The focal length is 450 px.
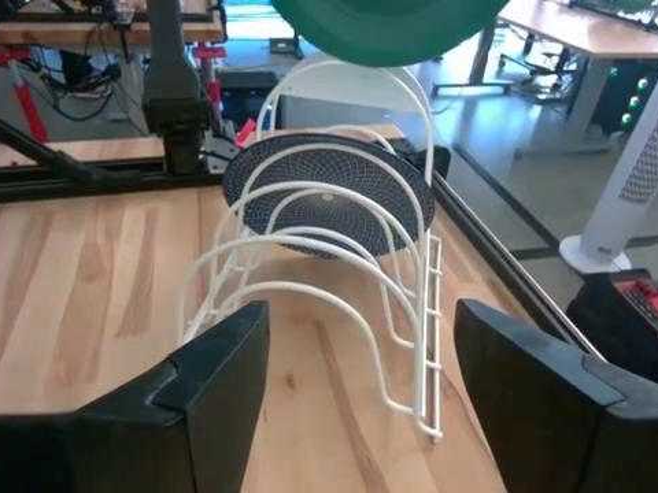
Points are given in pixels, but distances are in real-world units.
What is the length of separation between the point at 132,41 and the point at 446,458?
181.3 centimetres

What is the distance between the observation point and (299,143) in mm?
398

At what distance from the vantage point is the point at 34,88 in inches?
74.19

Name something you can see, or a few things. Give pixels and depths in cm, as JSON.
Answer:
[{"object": "dark teal-blue plate", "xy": [326, 210], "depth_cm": 45.0}]

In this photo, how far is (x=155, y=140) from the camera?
0.780 m

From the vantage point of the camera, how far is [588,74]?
247.5cm

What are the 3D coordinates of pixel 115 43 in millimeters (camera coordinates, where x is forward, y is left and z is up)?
(1686, 807, 770)

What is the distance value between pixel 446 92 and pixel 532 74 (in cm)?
79.6

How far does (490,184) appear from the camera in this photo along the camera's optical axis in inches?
94.93

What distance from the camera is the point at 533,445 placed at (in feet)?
0.242

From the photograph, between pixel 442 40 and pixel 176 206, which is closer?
pixel 442 40

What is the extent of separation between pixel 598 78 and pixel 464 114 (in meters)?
0.911

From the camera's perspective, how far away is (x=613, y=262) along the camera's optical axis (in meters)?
1.851

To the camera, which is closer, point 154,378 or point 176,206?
point 154,378

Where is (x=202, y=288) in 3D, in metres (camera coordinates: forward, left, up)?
(0.507, 0.143, -0.047)

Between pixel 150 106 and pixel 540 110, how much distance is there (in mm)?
3410

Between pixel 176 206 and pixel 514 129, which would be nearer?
pixel 176 206

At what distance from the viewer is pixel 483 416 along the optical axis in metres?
0.092
